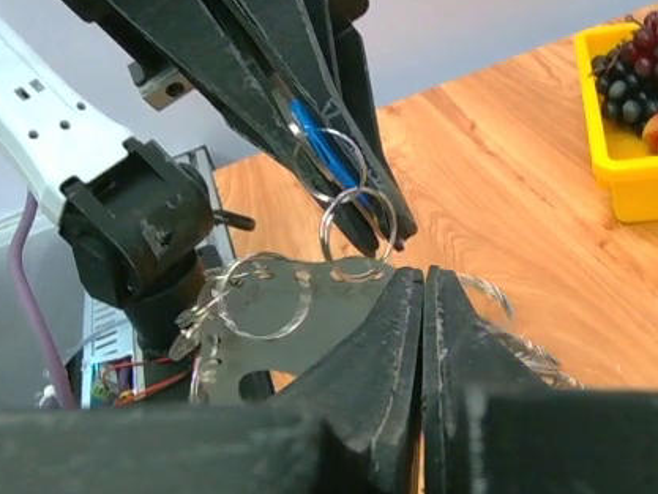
How far off is the spot at (256, 46) from the spot at (120, 93), in centimeters?

61.2cm.

Find how much deeper the spot at (120, 93) is than the spot at (256, 46) in this image. (in centimeters)

56.8cm.

How much distance lies between the spot at (62, 21) and the spot at (644, 78), point to point, in centimeters?

55.2cm.

Which is closest to the camera between the spot at (251, 70) and the spot at (425, 43)?

The spot at (251, 70).

So how far is the spot at (447, 93) from the spot at (425, 43), in centimeters?

8.2cm.

I want to know how far the spot at (447, 93) is from the camera. (in centimeters)

73.0cm.

Is the spot at (62, 21) nearer to the point the photo was taken from than the spot at (644, 78)?

No.

